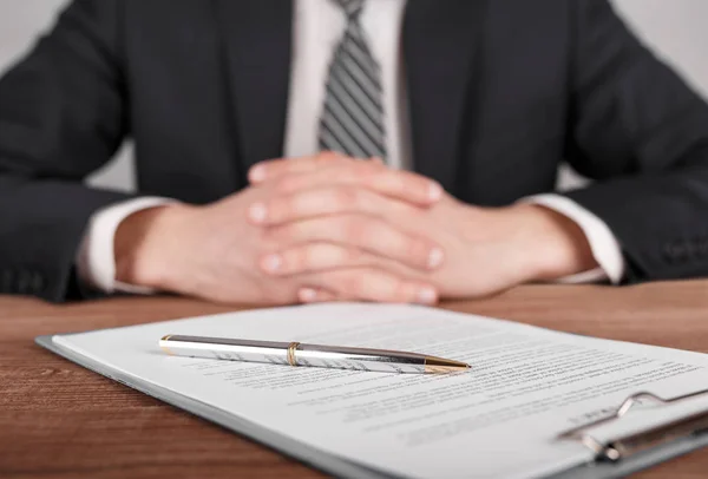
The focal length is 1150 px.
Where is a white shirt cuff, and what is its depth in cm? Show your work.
Position in the image: (594, 237)
Endpoints: (554, 195), (618, 283)
Size in pixels = sqrt((618 - 554)^2 + (283 - 195)^2) = 109 px
True size: about 6.8 cm
Distance = focal length * true size / size in pixels = 1150 * 6.8 / 109 = 71.7 cm
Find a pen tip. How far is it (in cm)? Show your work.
Position in the image: (444, 365)
Endpoints: (425, 363), (471, 367)
Size in pixels = sqrt((471 - 425)^2 + (367 - 363)^2) = 46 px
True size: about 1.9 cm
Distance = focal length * true size / size in pixels = 1150 * 1.9 / 46 = 47.5 cm
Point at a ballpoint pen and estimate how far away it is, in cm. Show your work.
Position in the image: (308, 355)
Endpoints: (159, 343), (469, 367)
Size in pixels = sqrt((469 - 159)^2 + (367 - 343)^2) = 311 px
True size: about 13.0 cm
Distance = focal length * true size / size in pixels = 1150 * 13.0 / 311 = 48.1 cm
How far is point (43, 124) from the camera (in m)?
0.94
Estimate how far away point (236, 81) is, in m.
0.94
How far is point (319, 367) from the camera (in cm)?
48.0
